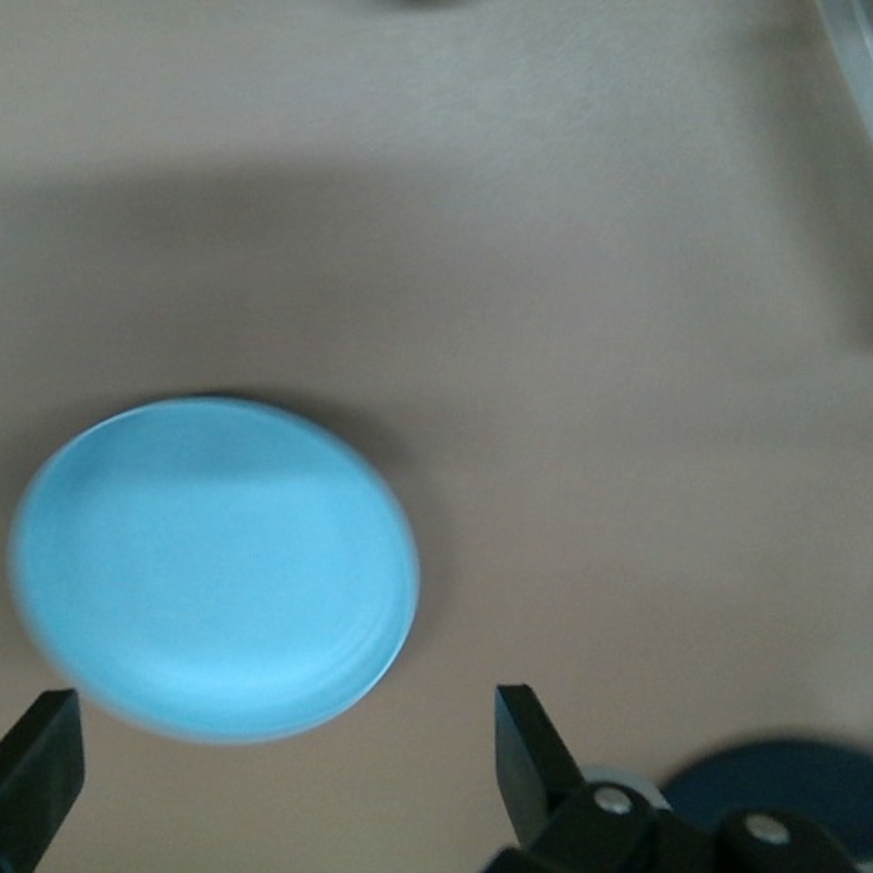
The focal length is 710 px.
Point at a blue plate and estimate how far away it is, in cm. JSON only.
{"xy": [213, 562], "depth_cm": 37.7}
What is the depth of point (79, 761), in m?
0.15
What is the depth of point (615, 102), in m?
0.29
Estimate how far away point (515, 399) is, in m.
0.34
